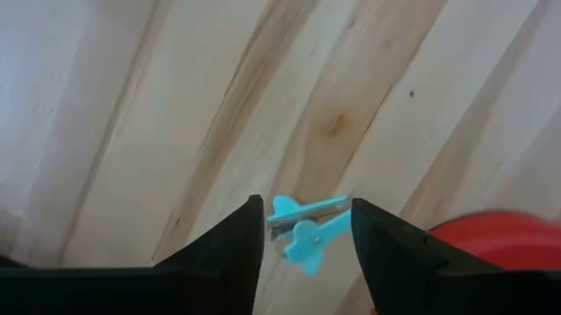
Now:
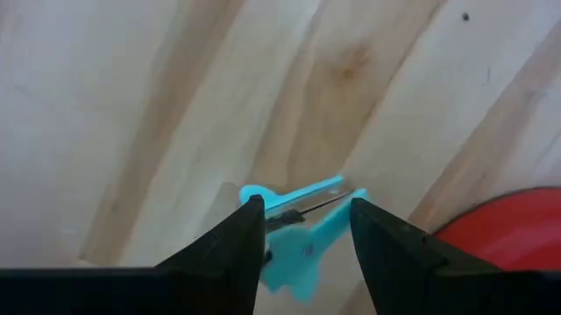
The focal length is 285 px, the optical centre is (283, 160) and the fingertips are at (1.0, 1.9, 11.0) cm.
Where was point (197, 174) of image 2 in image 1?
[234, 196]
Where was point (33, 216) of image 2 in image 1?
[124, 229]
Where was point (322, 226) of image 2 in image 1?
[327, 226]
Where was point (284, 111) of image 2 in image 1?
[293, 154]
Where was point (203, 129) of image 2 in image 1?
[240, 165]
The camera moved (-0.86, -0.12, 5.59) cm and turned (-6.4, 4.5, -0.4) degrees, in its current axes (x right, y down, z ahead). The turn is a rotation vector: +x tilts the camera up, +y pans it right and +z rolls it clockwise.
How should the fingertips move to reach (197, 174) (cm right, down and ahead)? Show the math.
In image 1: (234, 196)
Lens distortion: small
Without the rotation = (234, 196) rotated by (6.4, -4.5, 0.4) degrees = (211, 164)
Disparity in x = 211 − 197 = 14 px
Pixels from centre = 211 − 283 = -72 px
Depth = (focal length × move right − pixels from centre × move ahead) / disparity = (285 × (-0.86) − (-72) × 5.59) / 14 = (-245.1 − (-402.48)) / 14 = 157.38 / 14 = 11.2 cm
Right of the camera = (x − centre x) × depth / focal length = (197 − 283) × 11.2 / 285 = -3.4 cm
Down from the camera = (y − centre y) × depth / focal length = (174 − 160) × 11.2 / 285 = 0.6 cm
Offset = (right, down, depth) − fingertips = (-3.4, 0.6, 11.2) − (1.0, 1.9, 11.0) = (-4.4, -1.3, 0.2) cm
Between the fingers? maybe
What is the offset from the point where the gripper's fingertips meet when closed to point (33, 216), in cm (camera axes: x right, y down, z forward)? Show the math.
In image 1: (124, 229)
Lens distortion: small
Without the rotation = (124, 229) rotated by (6.4, -4.5, 0.4) degrees = (97, 197)
Disparity in x = 97 − 33 = 64 px
Pixels from centre = 97 − 283 = -186 px
Depth = (focal length × move right − pixels from centre × move ahead) / disparity = (285 × (-0.86) − (-186) × 5.59) / 64 = (-245.1 − (-1039.74)) / 64 = 794.64 / 64 = 12.4 cm
Right of the camera = (x − centre x) × depth / focal length = (33 − 283) × 12.4 / 285 = -10.9 cm
Down from the camera = (y − centre y) × depth / focal length = (216 − 160) × 12.4 / 285 = 2.4 cm
Offset = (right, down, depth) − fingertips = (-10.9, 2.4, 12.4) − (1.0, 1.9, 11.0) = (-11.9, 0.5, 1.4) cm
Between the fingers? no
